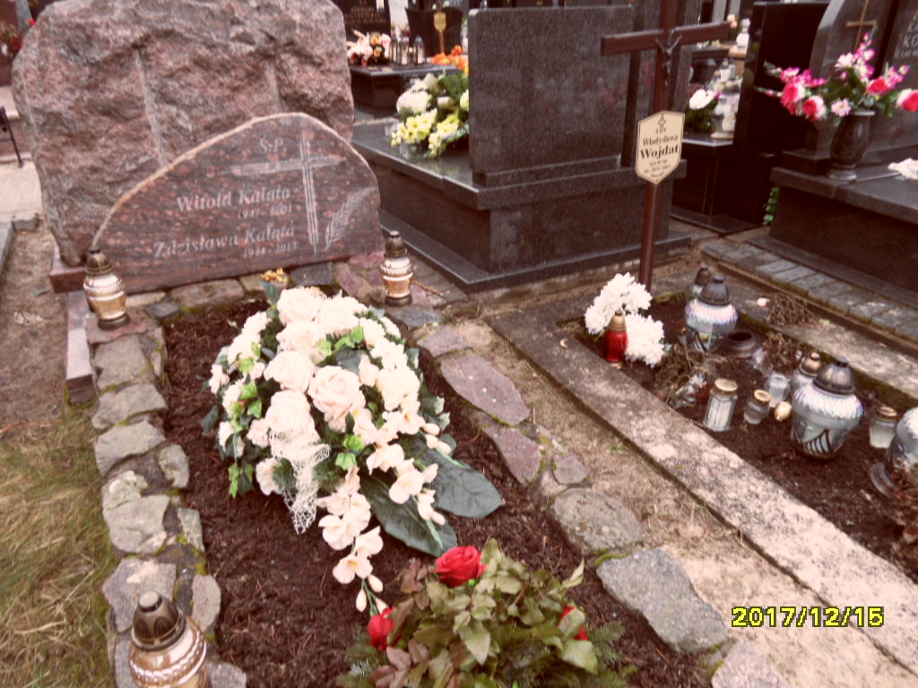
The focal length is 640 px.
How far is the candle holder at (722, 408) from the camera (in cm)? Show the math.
Edges: (727, 378), (714, 432)
Real span ≈ 16.5 cm
Span in pixels = √((727 - 714)² + (432 - 378)²) = 56 px
Depth = focal length · real span / span in pixels = 640 · 16.5 / 56 = 188.6 cm
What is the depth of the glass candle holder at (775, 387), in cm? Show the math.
Edges: (773, 371), (773, 407)
Real span ≈ 10.5 cm
Span in pixels = 407 - 371 = 36 px
Depth = focal length · real span / span in pixels = 640 · 10.5 / 36 = 186.7 cm
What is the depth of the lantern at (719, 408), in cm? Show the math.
Edges: (727, 378), (714, 432)
Real span ≈ 16.5 cm
Span in pixels = √((727 - 714)² + (432 - 378)²) = 56 px
Depth = focal length · real span / span in pixels = 640 · 16.5 / 56 = 188.6 cm
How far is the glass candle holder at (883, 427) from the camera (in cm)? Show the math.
Edges: (886, 405), (877, 449)
Real span ≈ 12.6 cm
Span in pixels = √((886 - 877)² + (449 - 405)²) = 45 px
Depth = focal length · real span / span in pixels = 640 · 12.6 / 45 = 179.2 cm
